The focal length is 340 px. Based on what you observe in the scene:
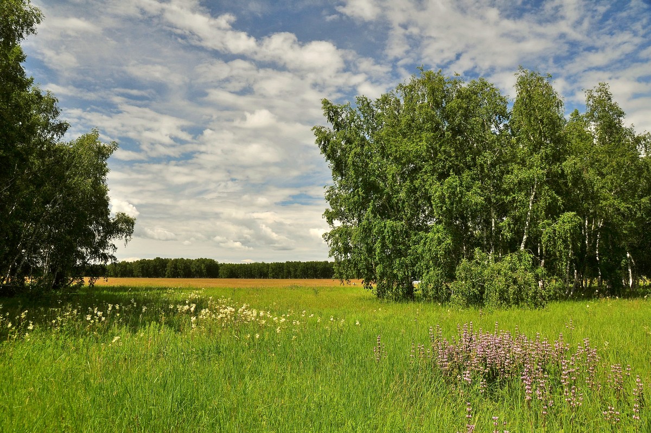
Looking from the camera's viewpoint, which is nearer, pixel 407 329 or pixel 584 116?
pixel 407 329

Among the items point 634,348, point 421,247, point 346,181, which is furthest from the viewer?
point 346,181

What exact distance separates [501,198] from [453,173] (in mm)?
2963

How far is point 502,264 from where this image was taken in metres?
17.2

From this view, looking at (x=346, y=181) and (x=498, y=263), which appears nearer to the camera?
(x=498, y=263)

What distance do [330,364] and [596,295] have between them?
27035 millimetres

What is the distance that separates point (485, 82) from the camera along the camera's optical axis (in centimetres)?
2141

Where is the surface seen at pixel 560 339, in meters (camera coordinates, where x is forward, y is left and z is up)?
(6.46, -4.50, -2.36)

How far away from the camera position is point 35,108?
20297mm

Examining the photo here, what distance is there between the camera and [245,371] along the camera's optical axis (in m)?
5.90

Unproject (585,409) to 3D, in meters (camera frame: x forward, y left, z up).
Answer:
(4.63, -3.57, -2.66)

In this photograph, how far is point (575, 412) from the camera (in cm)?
456

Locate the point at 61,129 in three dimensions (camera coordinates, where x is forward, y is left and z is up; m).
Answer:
(25.69, 20.18, 6.60)

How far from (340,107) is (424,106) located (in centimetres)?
647

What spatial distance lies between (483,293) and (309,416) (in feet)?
56.4

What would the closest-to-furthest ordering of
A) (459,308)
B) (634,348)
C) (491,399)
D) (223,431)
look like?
(223,431) → (491,399) → (634,348) → (459,308)

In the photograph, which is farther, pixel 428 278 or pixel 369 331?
pixel 428 278

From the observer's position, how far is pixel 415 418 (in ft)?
13.7

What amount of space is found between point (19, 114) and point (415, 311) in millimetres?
18443

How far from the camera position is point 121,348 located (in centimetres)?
704

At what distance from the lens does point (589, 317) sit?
12.4 metres

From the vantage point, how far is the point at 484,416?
4379 millimetres

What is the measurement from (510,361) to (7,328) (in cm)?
1310
